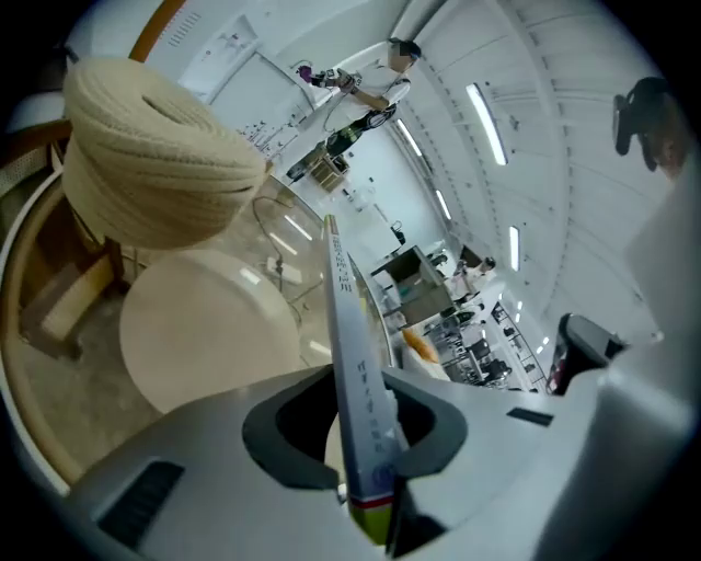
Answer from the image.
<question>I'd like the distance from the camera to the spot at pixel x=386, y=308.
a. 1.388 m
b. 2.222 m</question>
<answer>b. 2.222 m</answer>
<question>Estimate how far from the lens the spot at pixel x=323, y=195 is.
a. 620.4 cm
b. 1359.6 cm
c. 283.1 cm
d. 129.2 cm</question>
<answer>c. 283.1 cm</answer>
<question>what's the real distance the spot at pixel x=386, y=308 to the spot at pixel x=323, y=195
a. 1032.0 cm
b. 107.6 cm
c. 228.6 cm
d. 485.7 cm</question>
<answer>c. 228.6 cm</answer>
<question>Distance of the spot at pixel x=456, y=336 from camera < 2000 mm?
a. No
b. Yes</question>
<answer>a. No</answer>
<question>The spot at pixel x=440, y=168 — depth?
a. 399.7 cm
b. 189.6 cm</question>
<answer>a. 399.7 cm</answer>
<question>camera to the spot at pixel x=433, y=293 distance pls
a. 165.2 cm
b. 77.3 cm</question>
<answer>a. 165.2 cm</answer>
